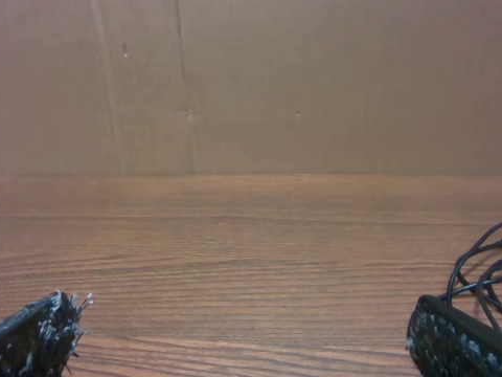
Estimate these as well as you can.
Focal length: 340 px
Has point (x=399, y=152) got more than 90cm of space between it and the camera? No.
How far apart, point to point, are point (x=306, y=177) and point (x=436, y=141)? 22.9cm.
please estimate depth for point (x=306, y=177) 61.4cm.
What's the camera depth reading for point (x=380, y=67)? 54.0cm.
